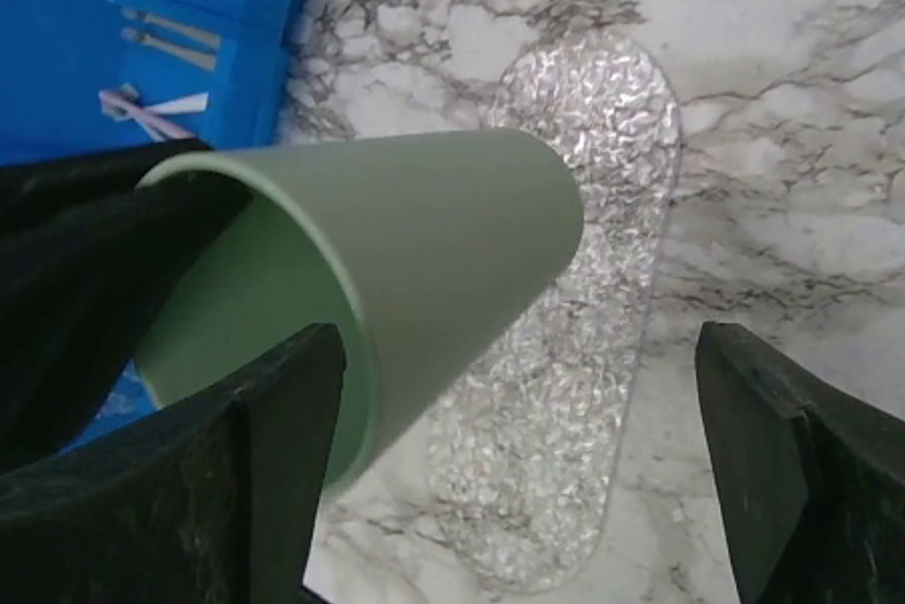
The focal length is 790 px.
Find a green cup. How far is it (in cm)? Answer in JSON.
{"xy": [416, 243], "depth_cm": 18.4}
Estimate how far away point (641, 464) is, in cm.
37.5
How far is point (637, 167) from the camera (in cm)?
37.7
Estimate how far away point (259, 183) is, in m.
0.170
